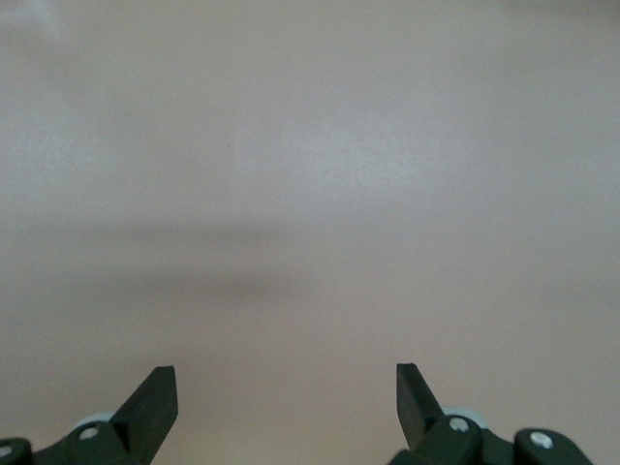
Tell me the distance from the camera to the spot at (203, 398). The distance from the camera to the spot at (203, 398) is 65.7 cm.
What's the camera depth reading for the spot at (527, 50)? The camera is separated from the spot at (527, 50) by 60.9 cm.
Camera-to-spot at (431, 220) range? The spot at (431, 220) lies at roughly 63.5 cm from the camera.
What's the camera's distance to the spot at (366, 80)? Looking through the camera, the spot at (366, 80) is about 60.6 cm away.
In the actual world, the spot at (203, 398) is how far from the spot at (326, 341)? The straight-line distance between the spot at (203, 398) and the spot at (326, 341) is 24.0 cm.
